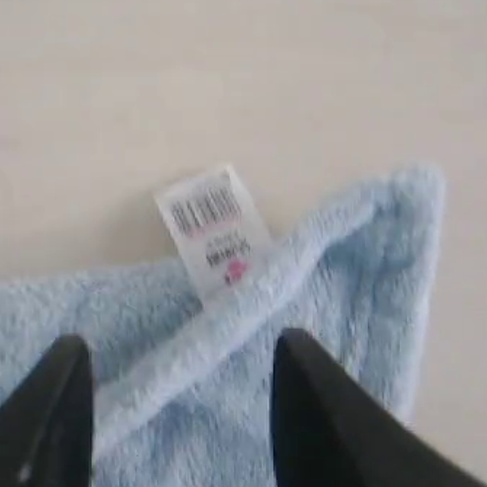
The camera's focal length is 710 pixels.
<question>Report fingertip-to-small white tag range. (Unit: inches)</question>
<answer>5</answer>
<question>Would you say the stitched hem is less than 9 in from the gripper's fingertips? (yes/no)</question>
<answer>Yes.</answer>
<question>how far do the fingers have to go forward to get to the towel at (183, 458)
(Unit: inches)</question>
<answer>3</answer>
